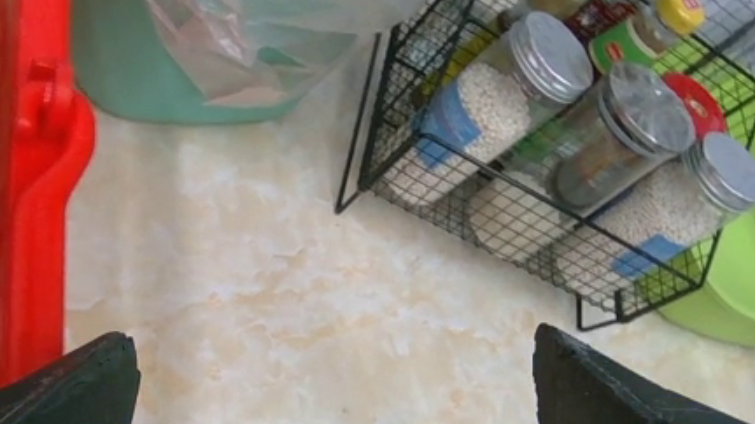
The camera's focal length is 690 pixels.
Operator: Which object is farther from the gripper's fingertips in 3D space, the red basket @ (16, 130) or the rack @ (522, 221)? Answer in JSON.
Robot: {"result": "rack"}
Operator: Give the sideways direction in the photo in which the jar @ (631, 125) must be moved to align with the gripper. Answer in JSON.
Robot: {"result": "left"}
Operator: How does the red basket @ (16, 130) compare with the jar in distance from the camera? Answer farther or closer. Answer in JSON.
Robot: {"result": "closer"}
